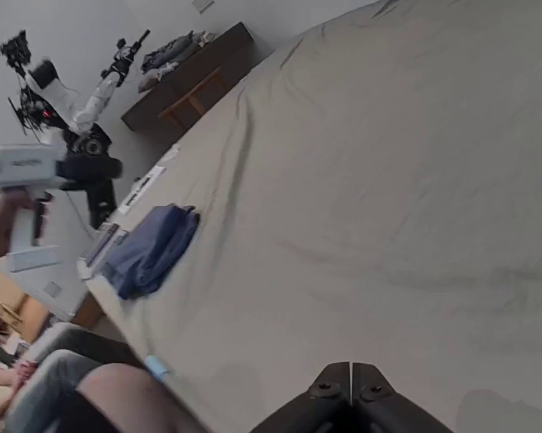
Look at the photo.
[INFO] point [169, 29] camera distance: 213.1 centimeters
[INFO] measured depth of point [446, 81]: 48.4 centimeters
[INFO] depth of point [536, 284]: 20.2 centimeters
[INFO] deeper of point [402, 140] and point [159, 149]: Point [159, 149]
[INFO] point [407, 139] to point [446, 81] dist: 16.2 centimeters
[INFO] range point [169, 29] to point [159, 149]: 87.8 centimeters
